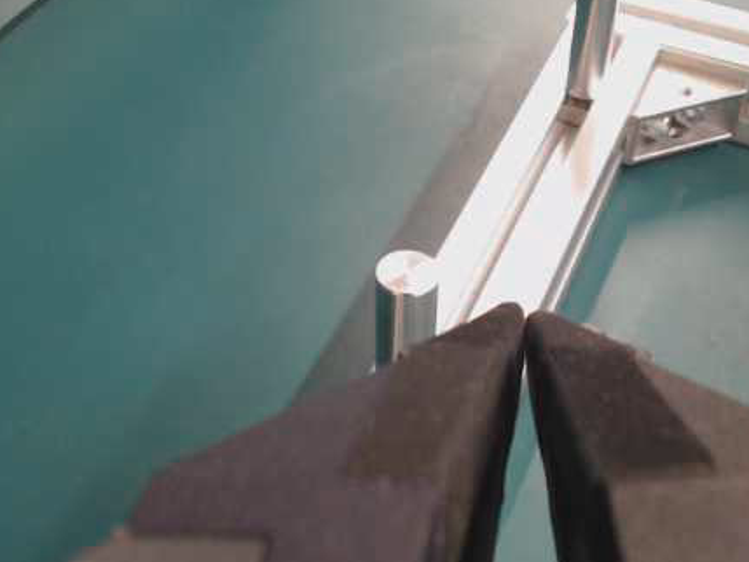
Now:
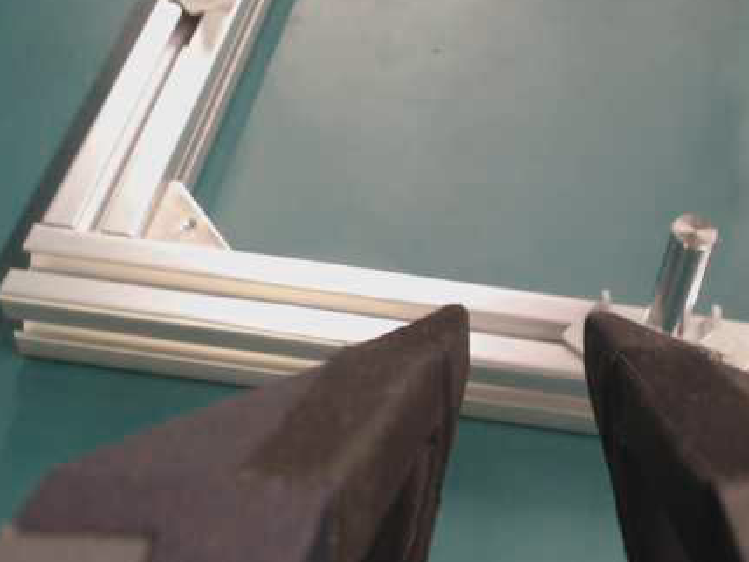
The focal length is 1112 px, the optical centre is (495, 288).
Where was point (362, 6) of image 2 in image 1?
hidden
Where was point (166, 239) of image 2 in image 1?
out of view
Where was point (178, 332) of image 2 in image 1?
out of view
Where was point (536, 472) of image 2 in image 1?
out of view
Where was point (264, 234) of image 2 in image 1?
out of view
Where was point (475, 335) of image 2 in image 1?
out of view
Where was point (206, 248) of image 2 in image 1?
out of view
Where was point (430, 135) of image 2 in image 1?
out of view
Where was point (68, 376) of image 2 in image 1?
out of view
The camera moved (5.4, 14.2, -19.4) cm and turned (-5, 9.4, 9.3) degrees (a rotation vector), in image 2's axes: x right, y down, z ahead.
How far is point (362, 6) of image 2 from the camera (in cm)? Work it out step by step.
Same point in image 1: hidden, so can't triangulate
Estimated depth ≈ 47.2 cm
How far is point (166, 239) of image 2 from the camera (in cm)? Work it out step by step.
Same point in image 1: out of view, so can't triangulate
Estimated depth ≈ 35.6 cm
